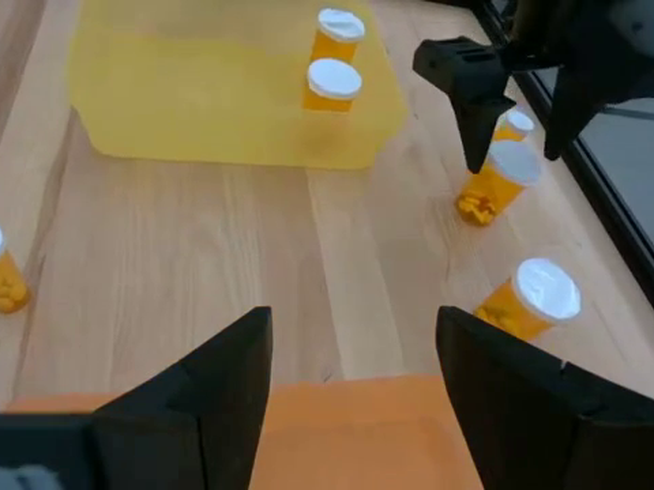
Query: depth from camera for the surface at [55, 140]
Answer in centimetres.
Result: 32.9 centimetres
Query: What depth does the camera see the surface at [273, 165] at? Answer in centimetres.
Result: 37.2 centimetres
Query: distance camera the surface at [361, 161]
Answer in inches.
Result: 15.2 inches
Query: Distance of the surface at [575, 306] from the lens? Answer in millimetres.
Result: 282 millimetres
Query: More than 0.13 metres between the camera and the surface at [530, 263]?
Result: Yes
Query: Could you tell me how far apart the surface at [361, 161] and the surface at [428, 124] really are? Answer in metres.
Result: 0.122 metres
